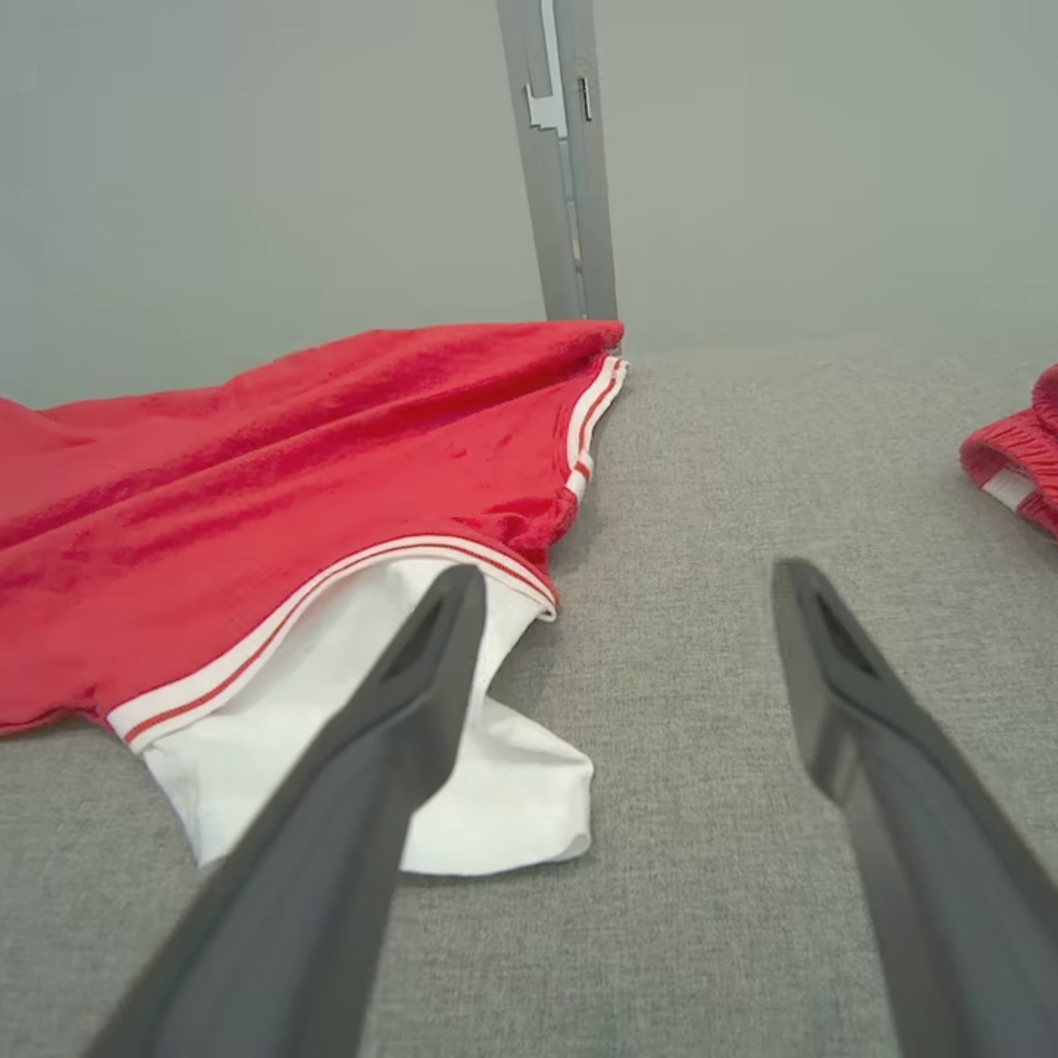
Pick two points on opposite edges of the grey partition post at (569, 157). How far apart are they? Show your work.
Physical size ≈ 7.6 cm
Opposite edges: (522, 162), (603, 154)
Apparent size = √((603 − 522)² + (162 − 154)²) = 81 px
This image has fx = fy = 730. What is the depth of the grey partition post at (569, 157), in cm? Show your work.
Depth = focal length × physical size ÷ apparent size = 730 × 7.6 ÷ 81 = 68.5 cm
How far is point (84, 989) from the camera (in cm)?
17.6
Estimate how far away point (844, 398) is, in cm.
37.6
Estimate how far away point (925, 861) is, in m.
0.065
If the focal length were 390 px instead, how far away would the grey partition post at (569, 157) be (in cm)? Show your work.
Depth = focal length × physical size ÷ apparent size = 390 × 7.6 ÷ 81 = 36.6 cm
